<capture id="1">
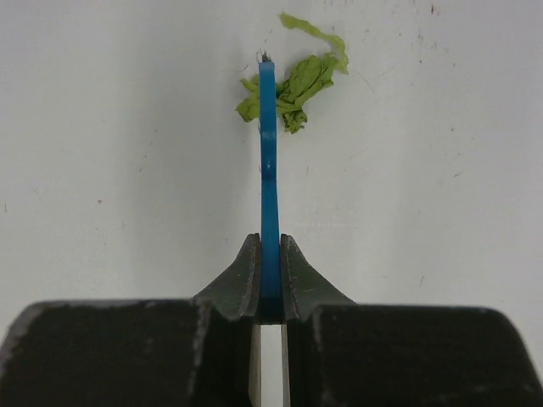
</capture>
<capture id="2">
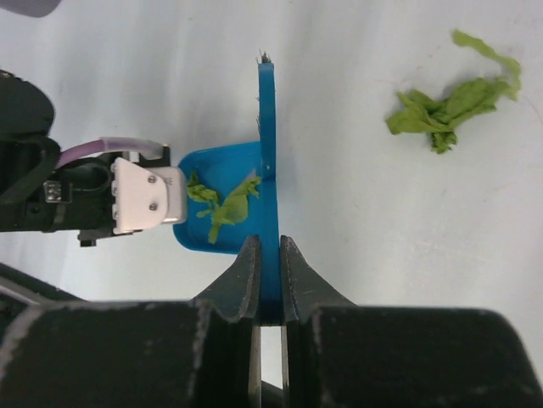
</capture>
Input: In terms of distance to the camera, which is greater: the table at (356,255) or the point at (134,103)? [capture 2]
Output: point at (134,103)
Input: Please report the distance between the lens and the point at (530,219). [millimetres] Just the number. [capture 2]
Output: 326
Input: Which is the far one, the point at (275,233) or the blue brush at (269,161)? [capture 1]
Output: blue brush at (269,161)
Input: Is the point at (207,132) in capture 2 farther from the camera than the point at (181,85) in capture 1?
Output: yes
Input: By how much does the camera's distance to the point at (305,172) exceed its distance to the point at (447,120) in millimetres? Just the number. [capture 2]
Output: 72
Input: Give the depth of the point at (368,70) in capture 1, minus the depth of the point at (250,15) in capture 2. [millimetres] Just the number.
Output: -57
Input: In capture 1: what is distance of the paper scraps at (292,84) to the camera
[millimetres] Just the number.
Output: 324
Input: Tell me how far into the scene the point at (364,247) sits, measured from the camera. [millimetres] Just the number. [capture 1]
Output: 358
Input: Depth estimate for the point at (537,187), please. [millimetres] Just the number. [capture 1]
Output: 352
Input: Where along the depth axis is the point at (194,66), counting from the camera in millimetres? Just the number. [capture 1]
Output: 348
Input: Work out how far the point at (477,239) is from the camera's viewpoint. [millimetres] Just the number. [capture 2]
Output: 342
